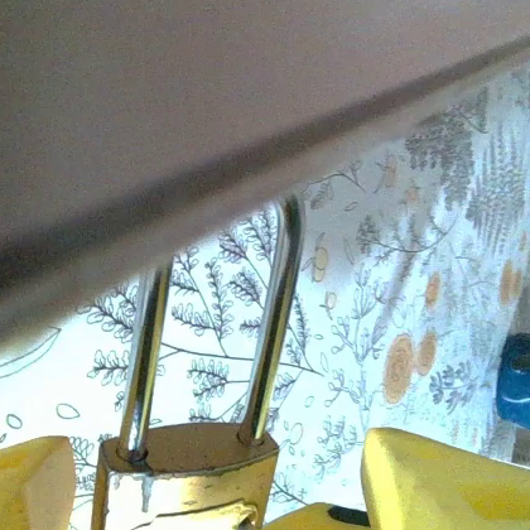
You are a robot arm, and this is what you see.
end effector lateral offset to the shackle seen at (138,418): left 14 millimeters
